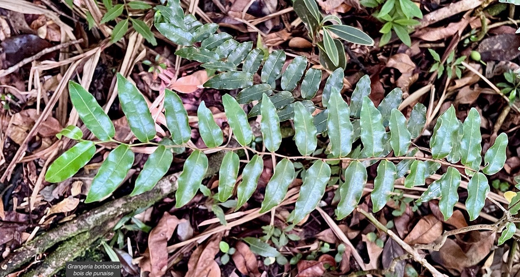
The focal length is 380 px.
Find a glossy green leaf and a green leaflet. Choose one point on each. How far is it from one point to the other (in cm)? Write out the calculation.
Glossy green leaf: pixel (135, 110), depth ≈ 25.8 cm
Green leaflet: pixel (339, 125), depth ≈ 26.1 cm
Offset in the image plane ≈ 13.8 cm
Depth offset = 26.1 − 25.8 = 0.3 cm
Straight-line distance = √(offset in the image plane² + depth offset²) = √(13.8² + 0.3²) = 13.8 cm
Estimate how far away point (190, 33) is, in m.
0.338
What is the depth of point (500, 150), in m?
0.279
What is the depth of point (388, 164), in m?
0.270
